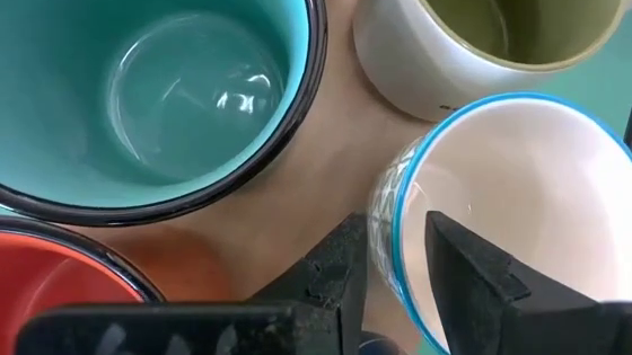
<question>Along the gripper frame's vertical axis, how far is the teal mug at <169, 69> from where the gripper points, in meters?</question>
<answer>Up: 0.037 m</answer>
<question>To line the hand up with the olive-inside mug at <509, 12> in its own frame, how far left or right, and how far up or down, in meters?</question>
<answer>Right: 0.080 m, up: 0.066 m</answer>
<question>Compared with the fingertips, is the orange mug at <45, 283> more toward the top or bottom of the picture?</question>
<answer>Bottom</answer>
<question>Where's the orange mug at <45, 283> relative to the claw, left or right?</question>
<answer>Left</answer>
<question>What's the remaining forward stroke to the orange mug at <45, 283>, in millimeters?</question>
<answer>34 mm</answer>
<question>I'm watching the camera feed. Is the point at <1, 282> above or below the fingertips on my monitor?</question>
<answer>Below</answer>
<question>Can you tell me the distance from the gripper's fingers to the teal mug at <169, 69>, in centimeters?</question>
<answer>14.5 cm</answer>
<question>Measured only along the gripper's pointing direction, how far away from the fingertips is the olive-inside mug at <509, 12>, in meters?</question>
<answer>0.149 m</answer>
